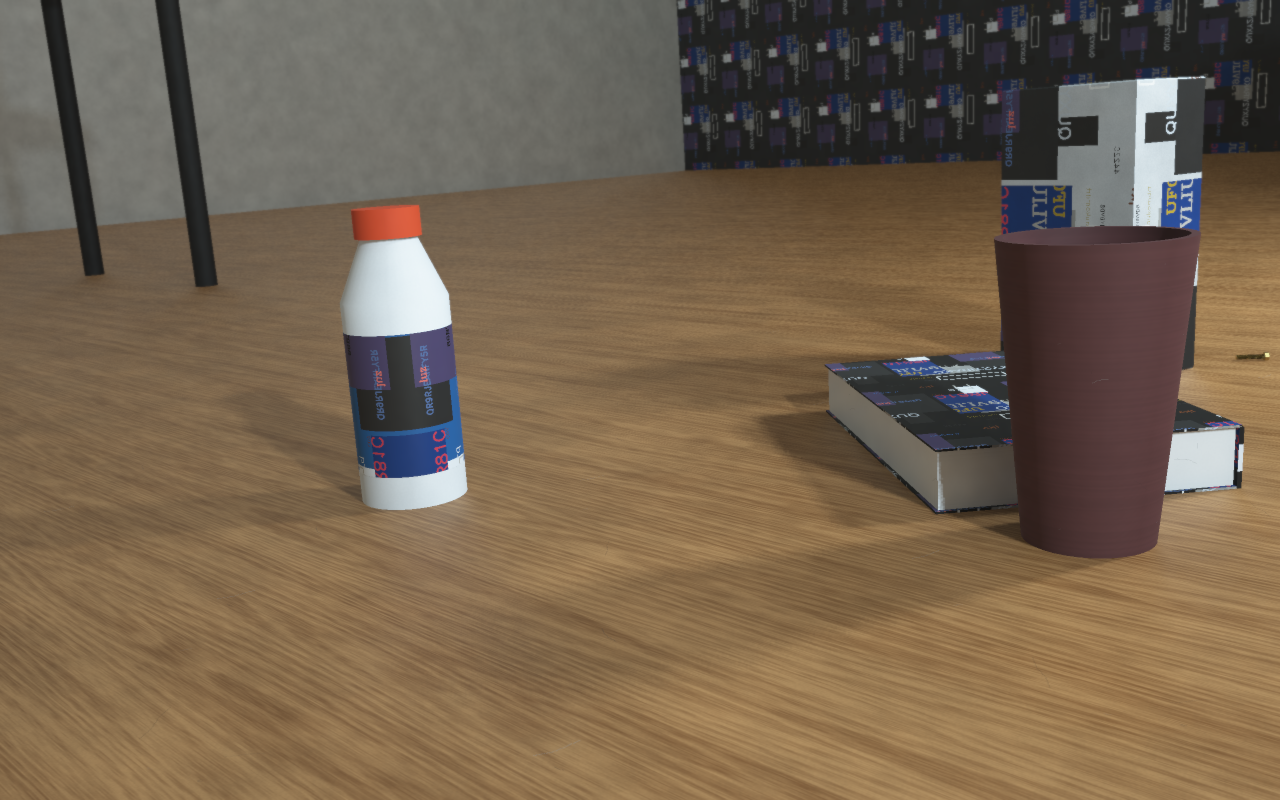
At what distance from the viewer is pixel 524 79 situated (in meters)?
4.452

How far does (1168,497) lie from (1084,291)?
0.135 meters

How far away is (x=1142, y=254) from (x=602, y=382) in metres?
0.440

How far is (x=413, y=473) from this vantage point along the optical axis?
1.745ft

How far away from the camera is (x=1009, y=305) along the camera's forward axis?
42.4 cm

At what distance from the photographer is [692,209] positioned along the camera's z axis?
250.1 centimetres

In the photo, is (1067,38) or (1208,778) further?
(1067,38)

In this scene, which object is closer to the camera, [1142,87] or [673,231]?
[1142,87]

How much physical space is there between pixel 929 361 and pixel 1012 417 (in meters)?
0.215

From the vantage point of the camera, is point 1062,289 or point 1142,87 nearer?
point 1062,289

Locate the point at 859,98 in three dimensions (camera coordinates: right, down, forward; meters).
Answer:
(0.819, -1.125, 4.438)

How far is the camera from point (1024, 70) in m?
3.968

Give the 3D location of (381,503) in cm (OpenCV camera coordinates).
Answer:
(-11.7, 4.7, 53.7)

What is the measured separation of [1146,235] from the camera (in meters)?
0.442

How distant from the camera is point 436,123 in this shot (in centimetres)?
419.8

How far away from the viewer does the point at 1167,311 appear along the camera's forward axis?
0.402 metres

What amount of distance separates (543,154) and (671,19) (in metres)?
0.913
